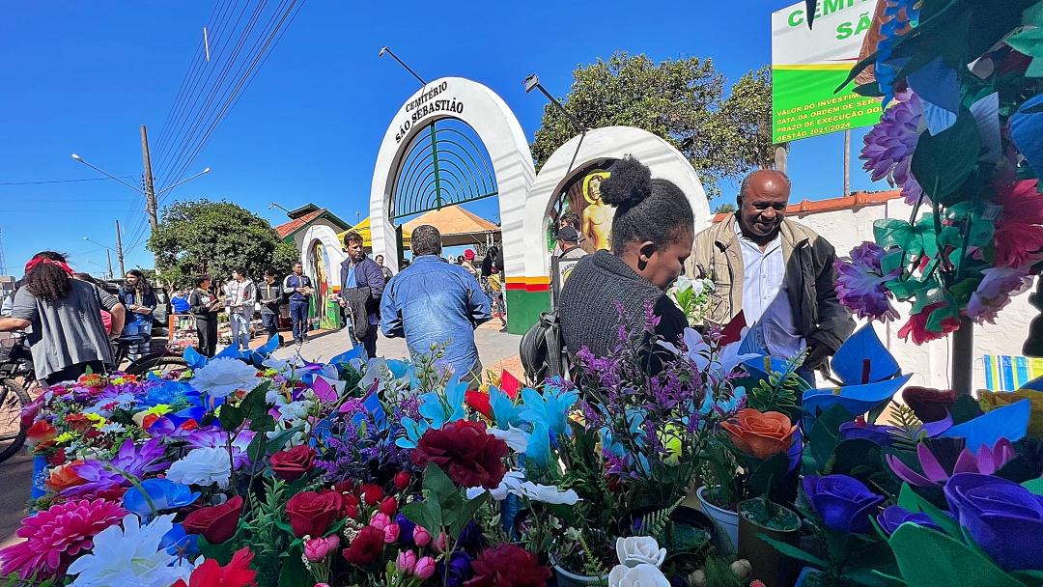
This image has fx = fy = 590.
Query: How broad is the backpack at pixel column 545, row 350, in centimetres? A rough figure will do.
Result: 33 centimetres
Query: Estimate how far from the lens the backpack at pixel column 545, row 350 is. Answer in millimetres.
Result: 2985 millimetres
